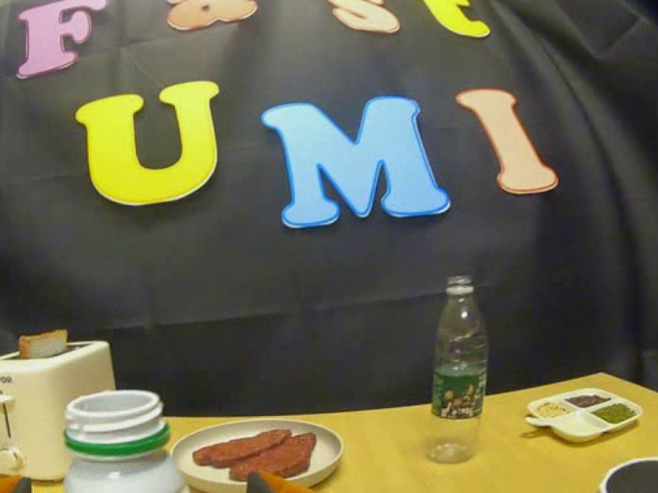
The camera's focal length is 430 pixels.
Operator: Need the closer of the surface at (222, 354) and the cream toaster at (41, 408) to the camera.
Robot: the cream toaster at (41, 408)
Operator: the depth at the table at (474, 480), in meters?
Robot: approximately 0.351 meters
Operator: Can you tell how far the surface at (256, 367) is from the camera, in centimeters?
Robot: approximately 73.6 centimeters
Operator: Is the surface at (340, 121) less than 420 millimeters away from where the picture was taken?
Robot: no
